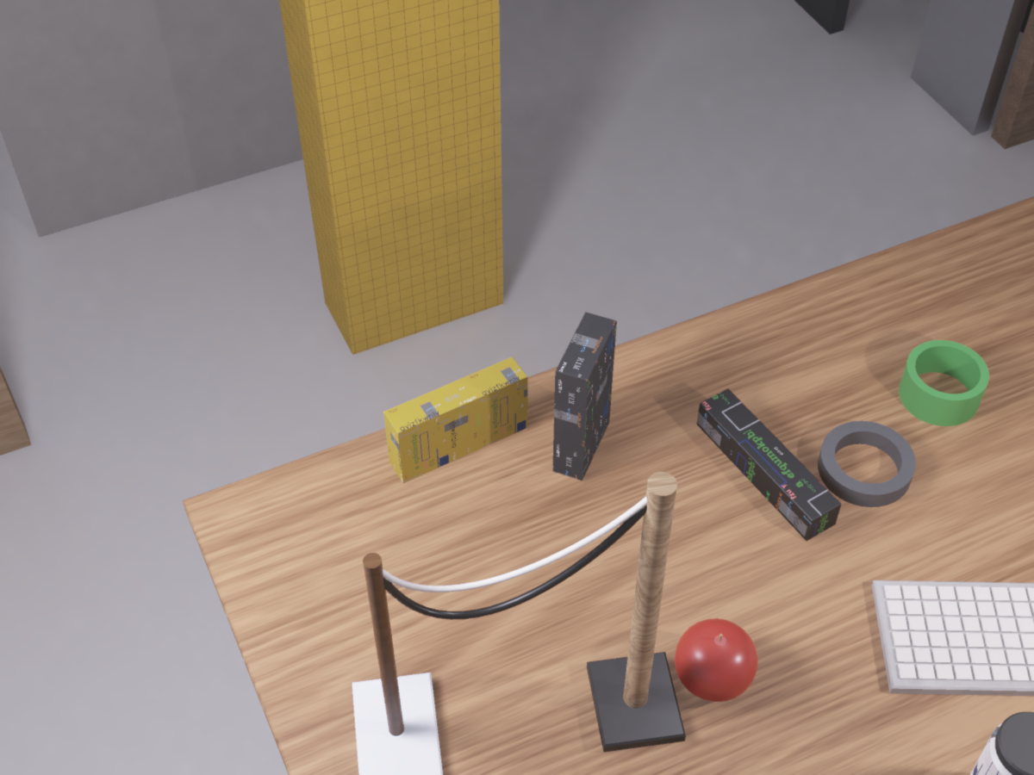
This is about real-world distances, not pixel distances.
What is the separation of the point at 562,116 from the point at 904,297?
1.87 metres

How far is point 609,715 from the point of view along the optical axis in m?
1.41

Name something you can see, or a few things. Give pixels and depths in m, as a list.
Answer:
- box (768, 464): 1.583 m

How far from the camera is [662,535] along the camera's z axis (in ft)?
3.89

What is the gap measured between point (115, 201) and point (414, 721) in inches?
86.27

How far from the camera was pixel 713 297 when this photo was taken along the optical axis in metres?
3.13

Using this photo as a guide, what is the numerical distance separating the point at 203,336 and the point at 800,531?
1816mm

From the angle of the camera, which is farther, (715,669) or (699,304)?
(699,304)

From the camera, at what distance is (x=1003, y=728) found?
126.6cm

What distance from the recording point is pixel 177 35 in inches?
119.97

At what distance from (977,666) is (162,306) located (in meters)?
2.15

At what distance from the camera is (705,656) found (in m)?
1.39

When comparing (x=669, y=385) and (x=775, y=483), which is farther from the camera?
(x=669, y=385)

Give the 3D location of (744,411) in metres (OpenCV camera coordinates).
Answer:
(0.263, 0.027, 1.634)

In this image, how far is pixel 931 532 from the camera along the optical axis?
5.155 ft

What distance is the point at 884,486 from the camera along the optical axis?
5.196 ft

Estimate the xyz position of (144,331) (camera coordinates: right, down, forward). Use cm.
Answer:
(-81.2, -12.3, 306.9)

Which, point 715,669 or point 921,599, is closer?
point 715,669
